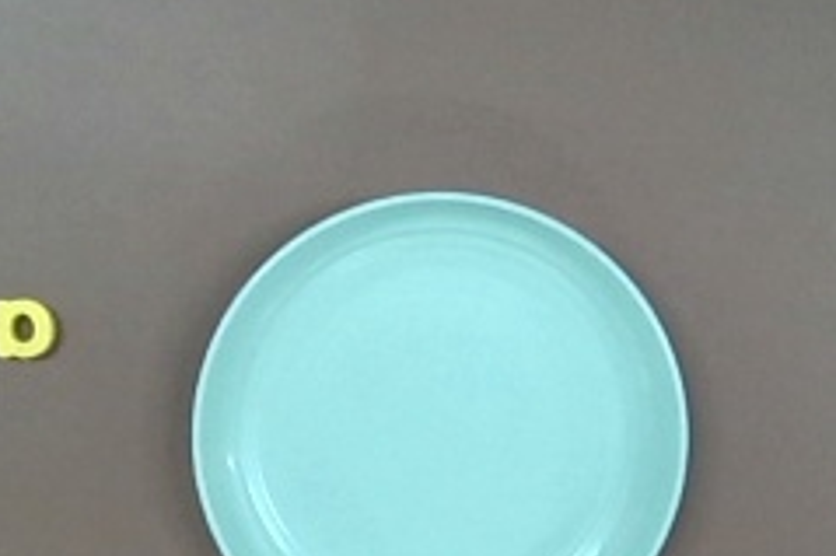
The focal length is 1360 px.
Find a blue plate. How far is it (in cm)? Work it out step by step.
Position in the image: (442, 396)
Endpoints: (194, 437), (687, 437)
Size in the image = 687 - 194 = 493 px
Physical size: about 19.8 cm
Depth = focal length * physical size / size in the image = 1360 * 19.8 / 493 = 54.6 cm
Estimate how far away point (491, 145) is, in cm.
54.8
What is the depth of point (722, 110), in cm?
54.5
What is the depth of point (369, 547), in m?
0.57
